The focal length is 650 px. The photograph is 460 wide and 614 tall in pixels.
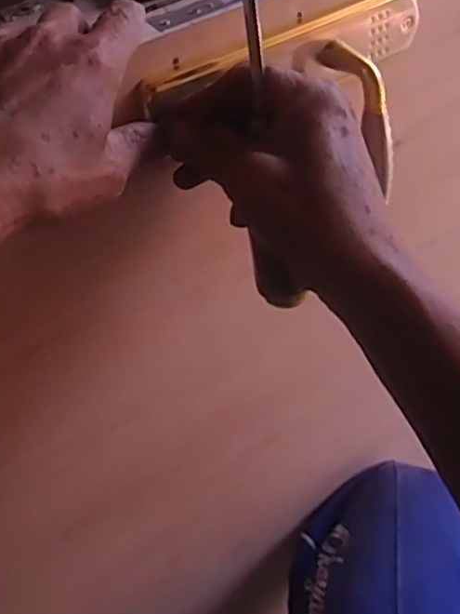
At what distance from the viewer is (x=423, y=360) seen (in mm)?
302

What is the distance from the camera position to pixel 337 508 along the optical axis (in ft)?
2.313

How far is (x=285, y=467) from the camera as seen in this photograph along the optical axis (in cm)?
65.3

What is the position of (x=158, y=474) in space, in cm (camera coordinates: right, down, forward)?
(-5.7, 12.0, 53.7)

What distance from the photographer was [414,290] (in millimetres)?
287

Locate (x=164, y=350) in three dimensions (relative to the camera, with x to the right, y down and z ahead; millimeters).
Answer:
(-45, 24, 444)

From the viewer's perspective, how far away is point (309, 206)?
0.282 meters

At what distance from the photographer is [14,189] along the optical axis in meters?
0.234

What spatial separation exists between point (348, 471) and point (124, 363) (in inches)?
13.64

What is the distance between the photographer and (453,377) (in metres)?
0.299

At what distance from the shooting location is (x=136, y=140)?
30.3 centimetres

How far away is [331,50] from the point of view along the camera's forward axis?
35.6 cm

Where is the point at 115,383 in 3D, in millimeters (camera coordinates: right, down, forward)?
(-76, 45, 441)
